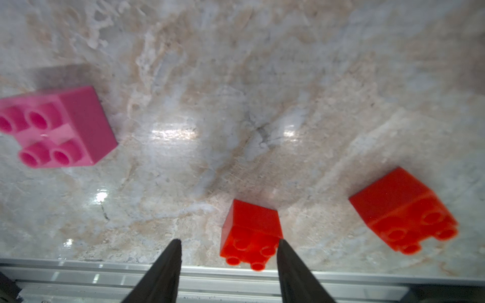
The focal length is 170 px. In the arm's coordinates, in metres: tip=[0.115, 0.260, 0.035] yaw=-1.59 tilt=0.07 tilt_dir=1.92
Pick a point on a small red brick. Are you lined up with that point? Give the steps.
Small red brick: pixel (250, 234)
Going straight down, the gripper lands at: (233, 242)
Gap right in the picture ≈ 0.010 m
Gap up in the picture ≈ 0.004 m
Picture right, in the arm's axes = (cos(yaw), sin(yaw)) = (cos(-1.59), sin(-1.59)) = (-0.019, -1.000)
Picture up, in the arm's axes = (-sin(yaw), cos(yaw)) = (1.000, -0.019)
Move = gap right × picture right + gap up × picture up = 0.010 × (-0.019, -1.000) + 0.004 × (1.000, -0.019) = (0.004, -0.010) m
New position = tip + move = (0.115, 0.260) + (0.004, -0.010) = (0.119, 0.250) m
Length of the move = √(0.004² + (-0.010)²) = 0.011 m
Lined up (within 0.02 m)? 0.011 < 0.02, so yes
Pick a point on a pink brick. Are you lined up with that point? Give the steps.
Pink brick: pixel (54, 128)
Going straight down, the gripper lands at: (233, 242)
Gap right in the picture ≈ -0.075 m
Gap up in the picture ≈ 0.064 m
Picture right, in the arm's axes = (cos(yaw), sin(yaw)) = (cos(-1.59), sin(-1.59)) = (-0.019, -1.000)
Picture up, in the arm's axes = (-sin(yaw), cos(yaw)) = (1.000, -0.019)
Move = gap right × picture right + gap up × picture up = -0.075 × (-0.019, -1.000) + 0.064 × (1.000, -0.019) = (0.065, 0.074) m
New position = tip + move = (0.115, 0.260) + (0.065, 0.074) = (0.180, 0.334) m
Length of the move = √(0.065² + 0.074²) = 0.098 m
Lined up (within 0.02 m)? 0.098 ≥ 0.02, so no
